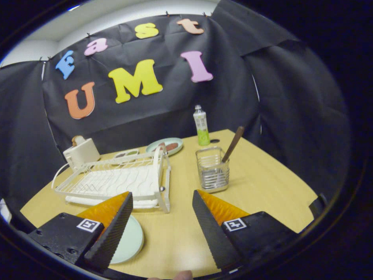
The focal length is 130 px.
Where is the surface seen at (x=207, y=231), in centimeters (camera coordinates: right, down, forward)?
(2.3, 8.9, 8.0)

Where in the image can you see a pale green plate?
(130, 241)

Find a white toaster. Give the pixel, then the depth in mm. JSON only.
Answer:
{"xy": [81, 152], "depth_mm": 504}

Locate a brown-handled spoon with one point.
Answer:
(233, 143)

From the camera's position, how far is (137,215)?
234mm

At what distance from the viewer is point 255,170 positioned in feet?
1.08

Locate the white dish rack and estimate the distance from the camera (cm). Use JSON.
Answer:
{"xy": [113, 180], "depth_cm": 40.7}

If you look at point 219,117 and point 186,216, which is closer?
point 186,216

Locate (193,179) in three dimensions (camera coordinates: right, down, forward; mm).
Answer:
(25, 133, 360)

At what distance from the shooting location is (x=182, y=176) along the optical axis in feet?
1.27

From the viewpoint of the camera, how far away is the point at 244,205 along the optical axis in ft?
0.72

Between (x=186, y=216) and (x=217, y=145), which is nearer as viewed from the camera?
(x=186, y=216)

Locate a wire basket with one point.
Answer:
[212, 170]

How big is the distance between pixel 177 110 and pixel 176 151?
0.39m

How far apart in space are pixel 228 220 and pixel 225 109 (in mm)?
898

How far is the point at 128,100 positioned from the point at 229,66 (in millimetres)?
803

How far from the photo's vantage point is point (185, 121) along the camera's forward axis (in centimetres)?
87.5

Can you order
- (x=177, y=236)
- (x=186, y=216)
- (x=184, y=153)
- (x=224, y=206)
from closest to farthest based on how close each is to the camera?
(x=224, y=206)
(x=177, y=236)
(x=186, y=216)
(x=184, y=153)

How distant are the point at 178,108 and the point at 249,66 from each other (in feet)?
2.29

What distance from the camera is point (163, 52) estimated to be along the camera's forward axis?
2.312 ft

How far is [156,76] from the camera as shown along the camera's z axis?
76.0 cm

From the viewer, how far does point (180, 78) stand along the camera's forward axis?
30.59 inches

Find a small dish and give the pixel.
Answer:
(126, 154)
